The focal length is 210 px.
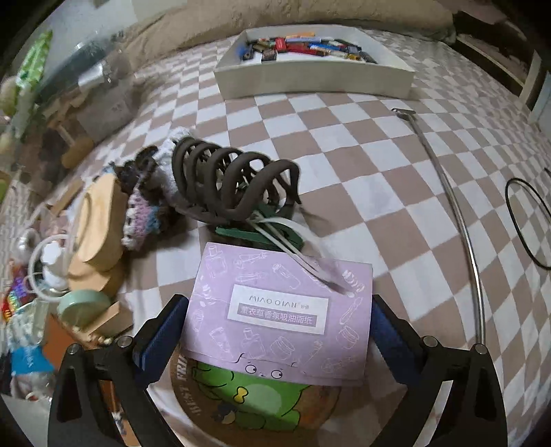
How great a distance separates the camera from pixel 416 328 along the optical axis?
104 millimetres

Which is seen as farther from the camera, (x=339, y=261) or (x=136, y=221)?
(x=136, y=221)

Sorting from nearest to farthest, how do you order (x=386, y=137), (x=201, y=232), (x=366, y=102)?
(x=201, y=232), (x=386, y=137), (x=366, y=102)

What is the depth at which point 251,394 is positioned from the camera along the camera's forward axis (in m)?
0.09

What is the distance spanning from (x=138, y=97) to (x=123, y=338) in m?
0.49

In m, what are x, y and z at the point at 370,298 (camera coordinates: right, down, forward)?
(0.047, 0.031, 0.097)

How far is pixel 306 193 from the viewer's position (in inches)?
6.20

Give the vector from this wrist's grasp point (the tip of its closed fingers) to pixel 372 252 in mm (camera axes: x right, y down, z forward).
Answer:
(62, -26, 2)

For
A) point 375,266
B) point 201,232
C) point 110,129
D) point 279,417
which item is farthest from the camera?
point 110,129

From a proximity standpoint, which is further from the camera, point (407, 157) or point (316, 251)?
point (407, 157)

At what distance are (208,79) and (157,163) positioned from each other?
274mm

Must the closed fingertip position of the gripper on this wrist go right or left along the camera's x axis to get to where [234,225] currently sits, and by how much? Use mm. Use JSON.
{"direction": "left", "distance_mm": 28}

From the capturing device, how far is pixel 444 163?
158mm

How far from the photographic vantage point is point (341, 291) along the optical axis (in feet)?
0.33

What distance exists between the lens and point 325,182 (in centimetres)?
16.0

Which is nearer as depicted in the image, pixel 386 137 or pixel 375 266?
pixel 375 266

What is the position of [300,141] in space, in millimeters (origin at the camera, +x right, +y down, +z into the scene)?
(22, -90, 186)

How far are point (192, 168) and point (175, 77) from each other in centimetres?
40.5

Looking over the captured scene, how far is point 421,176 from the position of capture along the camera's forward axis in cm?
15.4

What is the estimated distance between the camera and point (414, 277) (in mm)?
119

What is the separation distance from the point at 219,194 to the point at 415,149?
0.629 ft

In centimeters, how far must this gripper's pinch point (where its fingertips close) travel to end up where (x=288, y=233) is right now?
3.9

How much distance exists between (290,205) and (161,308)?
0.12 meters

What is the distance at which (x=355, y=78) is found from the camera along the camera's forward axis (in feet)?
0.66

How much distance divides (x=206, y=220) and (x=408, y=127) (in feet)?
0.77

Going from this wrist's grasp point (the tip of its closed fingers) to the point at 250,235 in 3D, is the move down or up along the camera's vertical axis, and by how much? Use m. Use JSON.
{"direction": "up", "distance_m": 0.037}

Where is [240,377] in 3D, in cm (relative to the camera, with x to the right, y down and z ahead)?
(-2.0, 7.8, 9.8)
